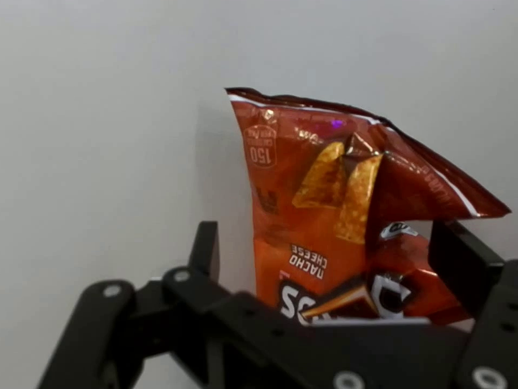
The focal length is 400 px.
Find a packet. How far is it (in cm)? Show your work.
Position in the image: (348, 179)
Endpoints: (252, 205), (502, 204)
Span in the image = √((502 − 252)² + (205 − 204)²) = 250 px
True span ≈ 10.0 cm
Depth = focal length × true span / span in the image = 400 × 10.0 / 250 = 16.0 cm
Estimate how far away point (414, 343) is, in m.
0.089
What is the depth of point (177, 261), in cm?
22.7
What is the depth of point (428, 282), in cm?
16.2
